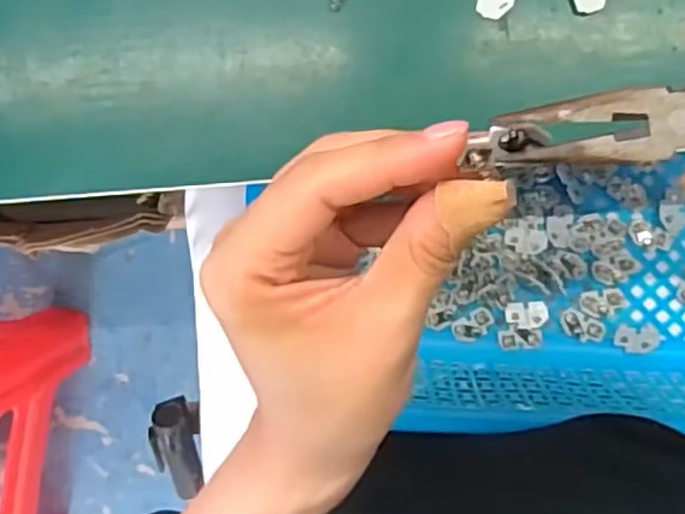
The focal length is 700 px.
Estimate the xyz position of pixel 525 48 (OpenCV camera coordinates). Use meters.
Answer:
(0.082, -0.095, 0.307)

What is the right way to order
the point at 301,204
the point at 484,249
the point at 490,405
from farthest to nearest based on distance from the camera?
the point at 484,249, the point at 490,405, the point at 301,204

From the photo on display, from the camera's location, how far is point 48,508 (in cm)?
106.9

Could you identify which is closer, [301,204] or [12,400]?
[301,204]

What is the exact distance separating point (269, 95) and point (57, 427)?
89.8 centimetres

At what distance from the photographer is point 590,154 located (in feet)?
0.559

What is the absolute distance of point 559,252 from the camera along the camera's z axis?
44.5cm

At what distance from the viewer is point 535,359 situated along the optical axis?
448 mm

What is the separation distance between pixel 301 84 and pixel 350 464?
0.164 meters

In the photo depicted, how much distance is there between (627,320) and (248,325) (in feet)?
1.031

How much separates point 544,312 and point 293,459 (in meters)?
0.256

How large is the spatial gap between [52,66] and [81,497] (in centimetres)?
91.8

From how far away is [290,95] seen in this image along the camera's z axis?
0.312 metres

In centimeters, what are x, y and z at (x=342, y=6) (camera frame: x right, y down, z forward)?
(0.0, -11.6, 30.7)

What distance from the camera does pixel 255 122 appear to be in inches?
12.33

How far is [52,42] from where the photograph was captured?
0.310 metres

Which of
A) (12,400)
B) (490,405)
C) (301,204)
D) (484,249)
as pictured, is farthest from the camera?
(12,400)

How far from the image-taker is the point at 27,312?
1048 mm

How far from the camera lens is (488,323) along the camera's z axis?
452 mm

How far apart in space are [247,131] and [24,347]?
74.4 cm

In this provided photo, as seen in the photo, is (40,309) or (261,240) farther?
(40,309)

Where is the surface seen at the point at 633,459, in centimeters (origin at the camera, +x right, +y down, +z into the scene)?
(13.2, 8.9, 34.1)
